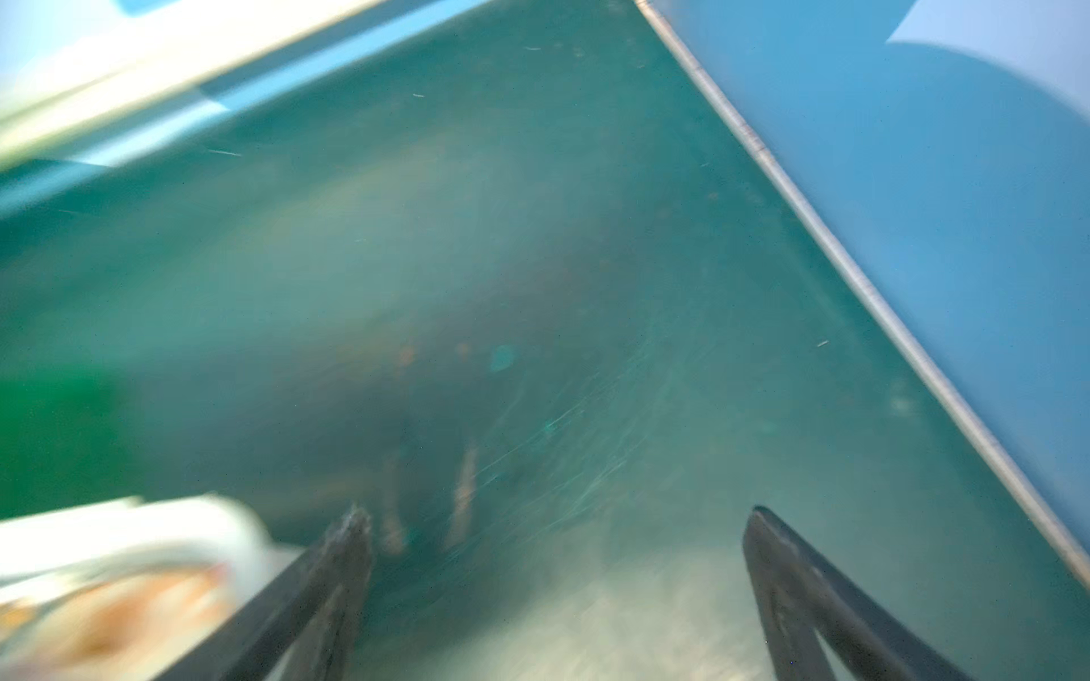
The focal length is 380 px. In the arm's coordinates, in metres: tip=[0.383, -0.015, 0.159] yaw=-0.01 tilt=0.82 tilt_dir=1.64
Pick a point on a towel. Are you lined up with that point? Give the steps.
Towel: pixel (118, 613)
Spot straight below the gripper: (562, 497)
Gap right in the picture ≈ -0.168 m
Gap up in the picture ≈ -0.033 m
Picture right, in the arm's axes = (cos(yaw), sin(yaw)) = (cos(-0.01), sin(-0.01)) = (1.000, -0.010)
Picture up, in the arm's axes = (-sin(yaw), cos(yaw)) = (0.010, 1.000)
Move = gap right × picture right + gap up × picture up = -0.168 × (1.000, -0.010) + (-0.033) × (0.010, 1.000) = (-0.168, -0.031) m
Goal = tip + move = (0.383, -0.015) + (-0.168, -0.031) = (0.215, -0.046) m
Distance to move = √((-0.168)² + (-0.031)²) = 0.171 m
Lined up (within 0.02 m)? 0.171 ≥ 0.02, so no
